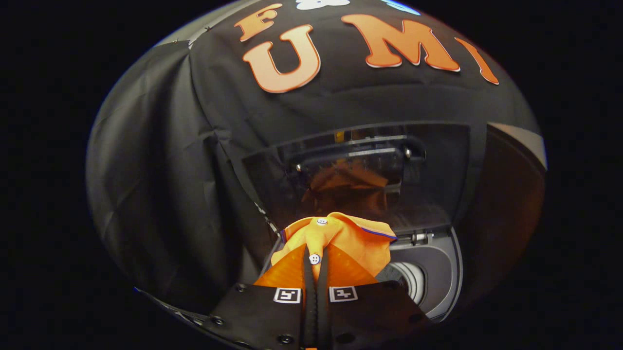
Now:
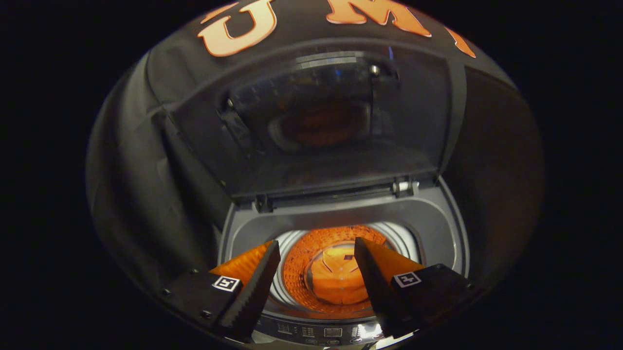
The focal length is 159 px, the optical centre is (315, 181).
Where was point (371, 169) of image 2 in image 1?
[396, 222]
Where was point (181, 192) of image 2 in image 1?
[222, 213]
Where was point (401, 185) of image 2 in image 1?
[418, 236]
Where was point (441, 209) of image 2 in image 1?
[448, 255]
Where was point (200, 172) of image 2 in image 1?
[243, 199]
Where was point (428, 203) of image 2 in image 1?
[439, 250]
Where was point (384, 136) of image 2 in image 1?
[408, 199]
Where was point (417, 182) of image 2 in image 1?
[432, 233]
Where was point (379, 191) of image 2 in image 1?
[401, 240]
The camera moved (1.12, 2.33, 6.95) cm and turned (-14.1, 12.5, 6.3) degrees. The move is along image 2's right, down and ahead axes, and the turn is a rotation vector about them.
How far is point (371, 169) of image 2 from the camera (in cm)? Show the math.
Same point in image 1: (396, 222)
Lens distortion: too large to triangulate
Depth ≈ 21.1 cm
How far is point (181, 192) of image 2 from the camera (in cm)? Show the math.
Same point in image 1: (222, 213)
Lens distortion: too large to triangulate
Depth ≈ 49.6 cm
